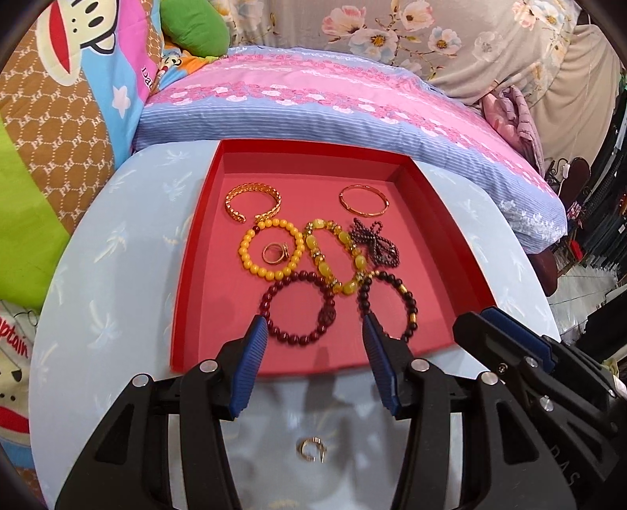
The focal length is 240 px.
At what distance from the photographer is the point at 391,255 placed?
0.769ft

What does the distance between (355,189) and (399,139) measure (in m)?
0.19

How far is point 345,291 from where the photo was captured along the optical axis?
0.665 ft

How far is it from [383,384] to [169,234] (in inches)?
8.98

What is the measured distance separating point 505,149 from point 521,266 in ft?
2.15

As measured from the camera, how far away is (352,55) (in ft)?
2.69

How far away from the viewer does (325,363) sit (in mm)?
167

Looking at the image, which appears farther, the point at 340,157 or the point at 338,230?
the point at 340,157

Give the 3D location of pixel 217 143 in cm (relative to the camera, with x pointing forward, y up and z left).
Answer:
(32.6, 17.3, 14.8)

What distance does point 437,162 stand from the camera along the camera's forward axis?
0.42 m

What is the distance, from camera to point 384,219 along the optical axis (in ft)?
0.89

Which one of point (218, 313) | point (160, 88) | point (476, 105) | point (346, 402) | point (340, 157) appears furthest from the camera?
point (476, 105)

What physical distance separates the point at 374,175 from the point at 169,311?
287 mm

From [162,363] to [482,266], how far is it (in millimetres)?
354

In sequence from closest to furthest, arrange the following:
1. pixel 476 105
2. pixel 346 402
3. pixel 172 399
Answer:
1. pixel 172 399
2. pixel 346 402
3. pixel 476 105

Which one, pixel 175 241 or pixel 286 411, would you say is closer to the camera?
pixel 286 411

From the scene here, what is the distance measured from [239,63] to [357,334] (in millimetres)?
808

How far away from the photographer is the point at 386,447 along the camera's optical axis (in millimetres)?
132

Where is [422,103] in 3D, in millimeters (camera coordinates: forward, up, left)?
(607, 480, -344)

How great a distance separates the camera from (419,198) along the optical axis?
27.1 cm

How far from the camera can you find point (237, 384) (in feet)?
0.24

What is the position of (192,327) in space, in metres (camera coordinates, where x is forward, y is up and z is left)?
(0.153, -0.051, 0.086)

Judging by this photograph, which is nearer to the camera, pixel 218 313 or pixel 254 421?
pixel 254 421
